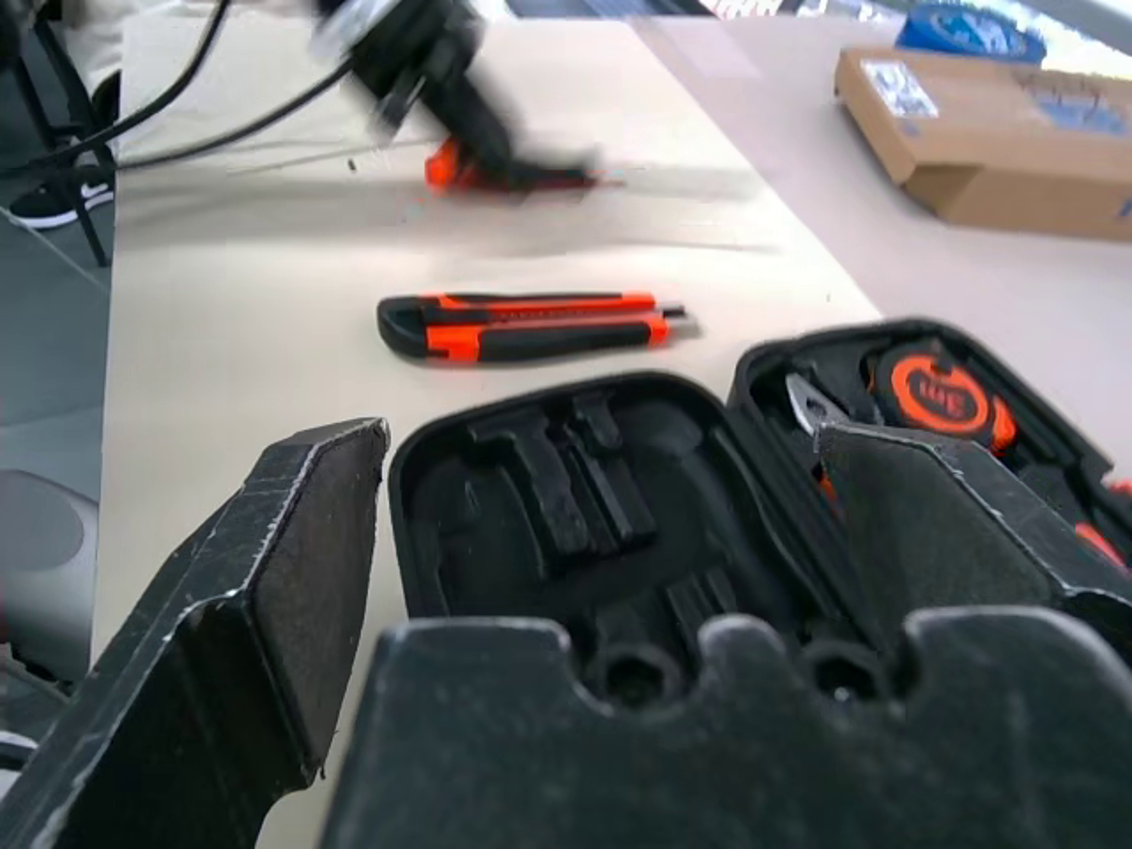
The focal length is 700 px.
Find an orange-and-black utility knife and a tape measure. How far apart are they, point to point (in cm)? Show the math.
Orange-and-black utility knife: at (462, 328), depth ~ 32.3 cm
Tape measure: at (945, 27), depth ~ 52.8 cm
Offset across the image ~ 42.4 cm
Depth offset = 52.8 - 32.3 = 20.5 cm
Straight-line distance = sqrt(offset across the image**2 + depth offset**2) = sqrt(42.4**2 + 20.5**2) = 47.1 cm
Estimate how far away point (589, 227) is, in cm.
40.0
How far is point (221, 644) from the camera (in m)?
0.059
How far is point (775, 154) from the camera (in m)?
0.477
